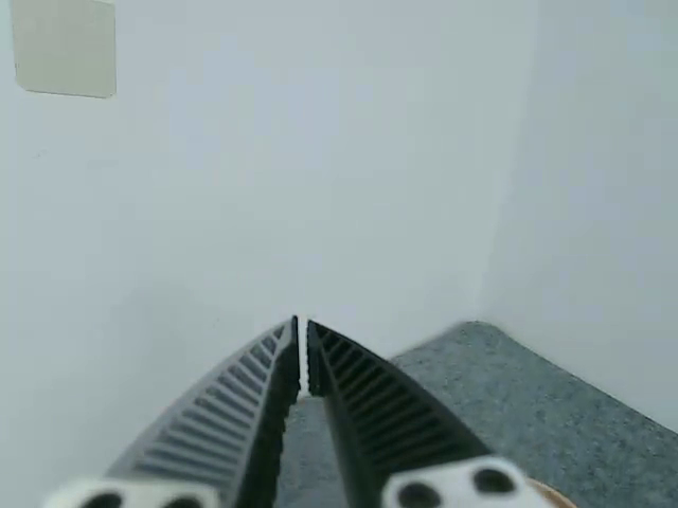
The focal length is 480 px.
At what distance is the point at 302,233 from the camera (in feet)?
1.541

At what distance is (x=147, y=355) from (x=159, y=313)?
0.039 m

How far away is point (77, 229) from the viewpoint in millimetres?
343

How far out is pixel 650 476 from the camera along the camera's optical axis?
1.657ft

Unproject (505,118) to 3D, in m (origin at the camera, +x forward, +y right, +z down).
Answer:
(0.613, 0.216, -0.175)

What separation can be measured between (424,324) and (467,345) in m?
0.103

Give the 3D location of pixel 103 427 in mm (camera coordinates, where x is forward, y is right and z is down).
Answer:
(408, -198, 147)

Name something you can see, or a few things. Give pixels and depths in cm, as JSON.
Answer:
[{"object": "wall", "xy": [319, 160], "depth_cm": 45.3}]

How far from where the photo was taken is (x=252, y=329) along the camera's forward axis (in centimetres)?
47.2

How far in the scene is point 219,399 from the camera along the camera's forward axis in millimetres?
98

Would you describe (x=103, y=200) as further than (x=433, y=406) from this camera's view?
Yes

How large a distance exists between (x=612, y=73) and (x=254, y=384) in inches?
23.12

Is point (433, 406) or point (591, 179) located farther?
point (591, 179)

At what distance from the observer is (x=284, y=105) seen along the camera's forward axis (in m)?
0.412

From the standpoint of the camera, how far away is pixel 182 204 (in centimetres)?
38.4

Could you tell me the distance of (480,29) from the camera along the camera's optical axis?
1.739ft

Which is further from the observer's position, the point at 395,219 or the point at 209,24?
the point at 395,219

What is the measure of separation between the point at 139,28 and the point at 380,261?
33.9cm
